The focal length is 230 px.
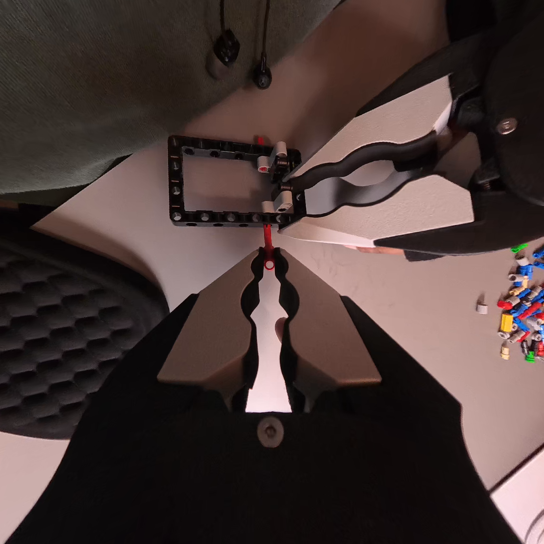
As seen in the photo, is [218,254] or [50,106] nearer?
[50,106]

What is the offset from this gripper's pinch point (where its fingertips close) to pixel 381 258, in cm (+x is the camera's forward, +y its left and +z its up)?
(4.5, -9.5, -0.3)

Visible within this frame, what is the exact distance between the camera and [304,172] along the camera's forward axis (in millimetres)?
139

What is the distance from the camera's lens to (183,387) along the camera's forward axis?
2.44 inches

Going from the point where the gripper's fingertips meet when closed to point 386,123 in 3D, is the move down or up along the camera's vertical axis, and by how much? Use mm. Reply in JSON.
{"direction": "up", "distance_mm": 60}

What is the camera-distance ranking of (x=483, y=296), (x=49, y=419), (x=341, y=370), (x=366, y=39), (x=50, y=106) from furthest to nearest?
(x=483, y=296) > (x=366, y=39) > (x=49, y=419) > (x=50, y=106) > (x=341, y=370)

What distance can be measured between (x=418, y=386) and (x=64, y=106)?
0.182m

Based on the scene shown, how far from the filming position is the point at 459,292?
0.215 m

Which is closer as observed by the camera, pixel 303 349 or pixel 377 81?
pixel 303 349

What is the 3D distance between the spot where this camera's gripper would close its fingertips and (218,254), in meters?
0.047

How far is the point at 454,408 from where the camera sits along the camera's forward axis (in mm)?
217

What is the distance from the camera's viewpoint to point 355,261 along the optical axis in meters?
0.194

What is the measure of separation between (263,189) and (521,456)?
15.68 inches

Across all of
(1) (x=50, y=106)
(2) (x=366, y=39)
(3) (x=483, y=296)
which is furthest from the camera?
(3) (x=483, y=296)

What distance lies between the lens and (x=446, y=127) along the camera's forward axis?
11.4cm

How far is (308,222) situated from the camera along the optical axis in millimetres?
136

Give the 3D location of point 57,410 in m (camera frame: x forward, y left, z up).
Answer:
(0.149, 0.140, -0.091)

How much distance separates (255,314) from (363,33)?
231 millimetres

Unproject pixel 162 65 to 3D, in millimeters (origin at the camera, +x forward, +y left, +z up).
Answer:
(119, 57, 108)

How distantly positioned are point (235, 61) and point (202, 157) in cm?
5.9

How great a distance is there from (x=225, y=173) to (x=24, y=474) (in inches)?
10.54

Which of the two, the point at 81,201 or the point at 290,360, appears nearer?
the point at 290,360

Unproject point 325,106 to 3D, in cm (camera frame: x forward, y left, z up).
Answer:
(17.5, -4.1, 12.7)

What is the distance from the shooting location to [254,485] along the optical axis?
42mm

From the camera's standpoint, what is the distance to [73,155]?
0.432 ft

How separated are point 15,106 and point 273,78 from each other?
14.8 centimetres

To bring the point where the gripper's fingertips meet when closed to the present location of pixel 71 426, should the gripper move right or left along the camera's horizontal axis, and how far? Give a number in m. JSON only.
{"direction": "left", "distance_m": 0.133}
